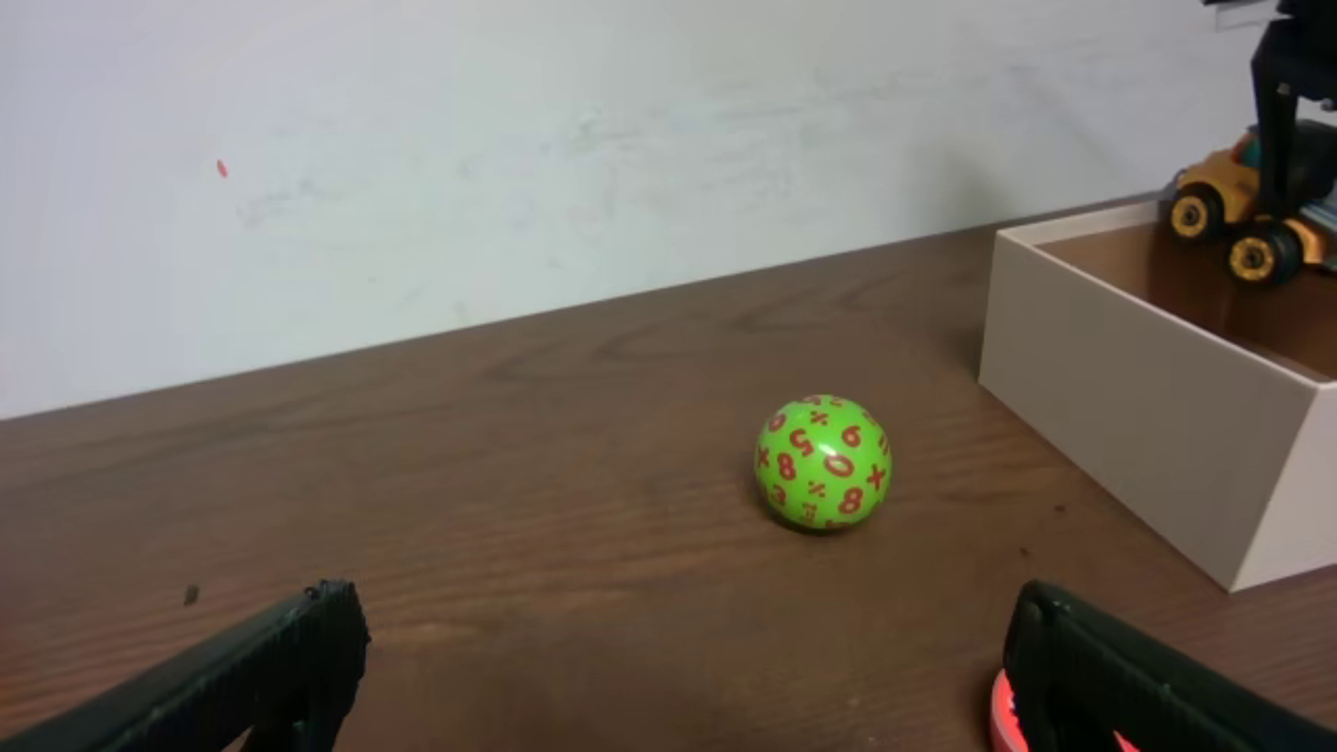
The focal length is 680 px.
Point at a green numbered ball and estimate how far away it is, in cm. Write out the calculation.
Location: (824, 450)
Edge pixels: (755, 461), (890, 461)
Size in the image = 890 - 755 = 135 px
Physical size ~ 6.3 cm
Depth = focal length * physical size / size in the image = 680 * 6.3 / 135 = 31.7 cm
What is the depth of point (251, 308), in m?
0.561
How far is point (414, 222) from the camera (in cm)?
55.3
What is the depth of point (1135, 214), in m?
0.417
